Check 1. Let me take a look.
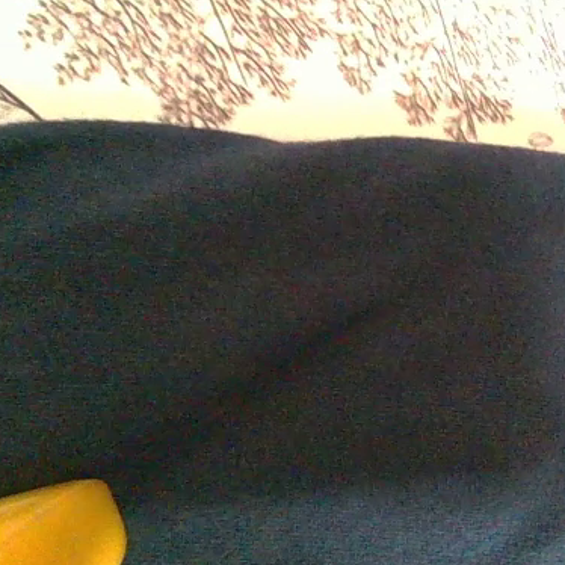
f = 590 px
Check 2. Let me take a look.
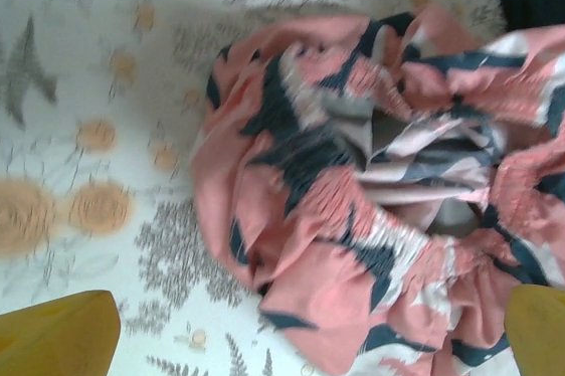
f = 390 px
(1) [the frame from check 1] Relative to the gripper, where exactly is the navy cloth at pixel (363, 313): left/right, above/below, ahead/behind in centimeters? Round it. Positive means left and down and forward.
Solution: +0, -2, +2
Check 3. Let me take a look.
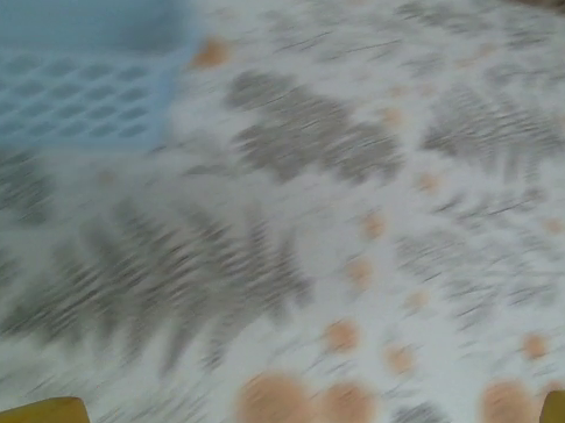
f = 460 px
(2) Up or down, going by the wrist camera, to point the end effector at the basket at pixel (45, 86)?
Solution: up
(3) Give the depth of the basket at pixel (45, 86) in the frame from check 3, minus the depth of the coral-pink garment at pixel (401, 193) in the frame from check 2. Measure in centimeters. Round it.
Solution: -4
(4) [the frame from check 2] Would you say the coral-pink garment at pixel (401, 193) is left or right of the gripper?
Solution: right
